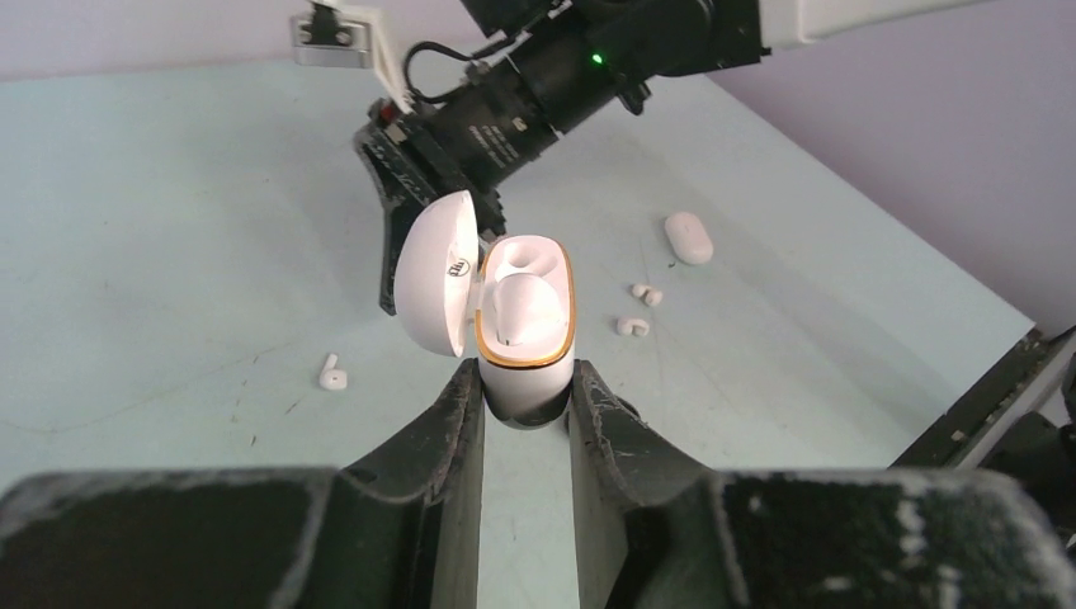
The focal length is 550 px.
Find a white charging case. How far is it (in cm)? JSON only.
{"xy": [509, 297], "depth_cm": 11.7}
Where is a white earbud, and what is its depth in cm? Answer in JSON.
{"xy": [334, 377], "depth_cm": 38.0}
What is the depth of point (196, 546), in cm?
3.1
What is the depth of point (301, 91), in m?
0.589
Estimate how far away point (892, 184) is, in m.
0.727
